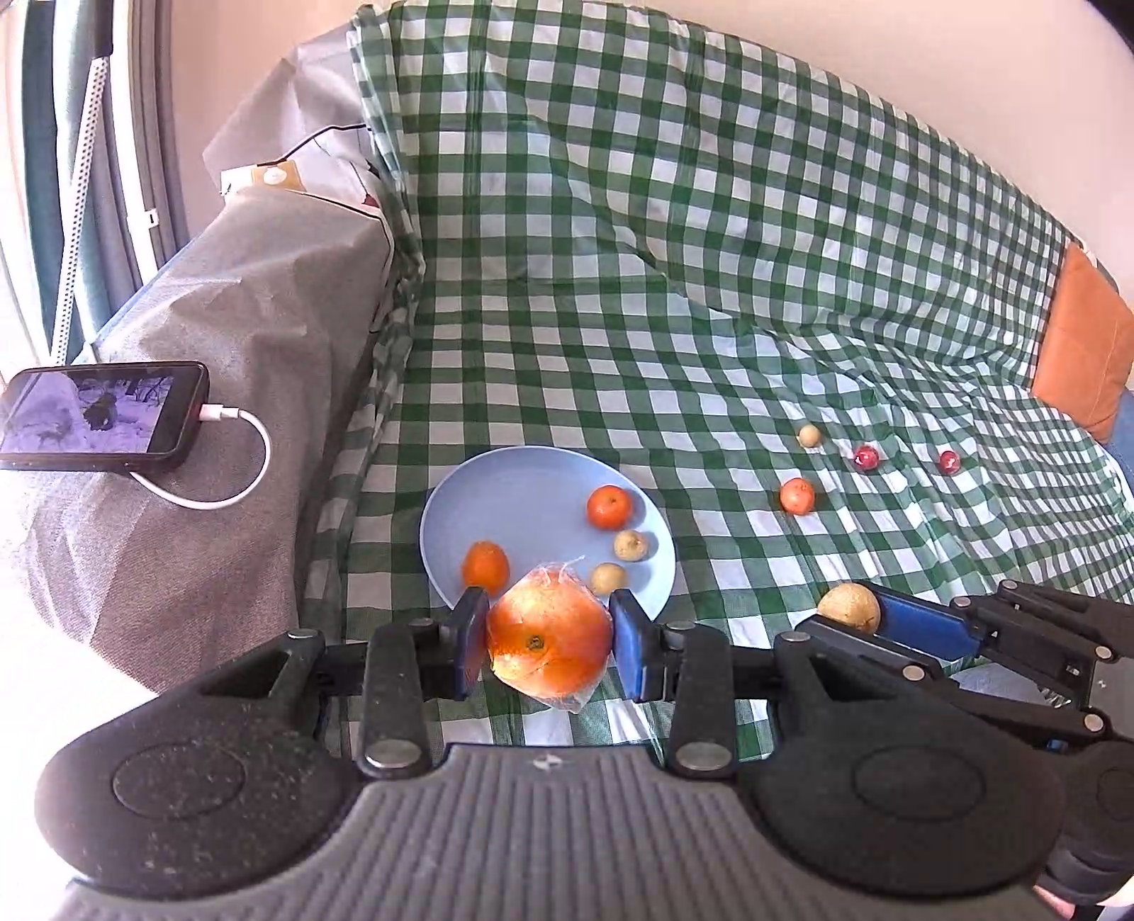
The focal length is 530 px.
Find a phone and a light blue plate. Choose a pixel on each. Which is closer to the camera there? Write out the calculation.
Phone: pixel (127, 404), depth ≈ 21.5 cm
Light blue plate: pixel (521, 500), depth ≈ 43.3 cm
Compare the depths: 21.5 < 43.3
Answer: phone
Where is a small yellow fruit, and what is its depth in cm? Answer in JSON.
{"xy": [848, 602], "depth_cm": 15.4}
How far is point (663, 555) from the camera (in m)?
0.405
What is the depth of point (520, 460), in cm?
45.0
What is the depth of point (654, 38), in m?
0.509
